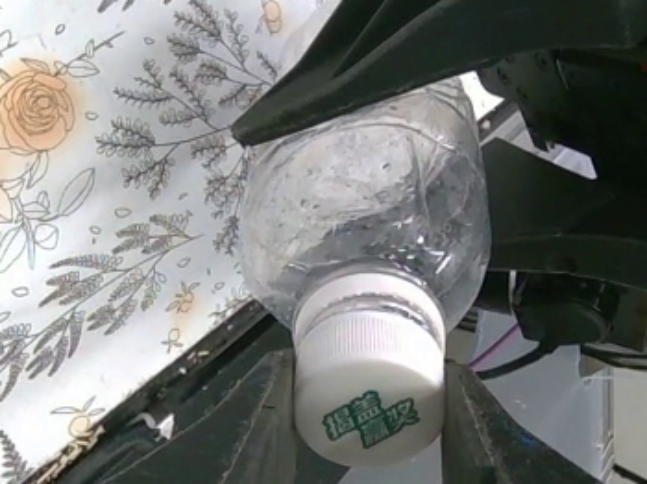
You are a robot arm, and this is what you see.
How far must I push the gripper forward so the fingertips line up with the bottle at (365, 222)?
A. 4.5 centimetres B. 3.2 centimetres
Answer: B
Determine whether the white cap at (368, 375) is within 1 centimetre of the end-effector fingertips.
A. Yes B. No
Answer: B
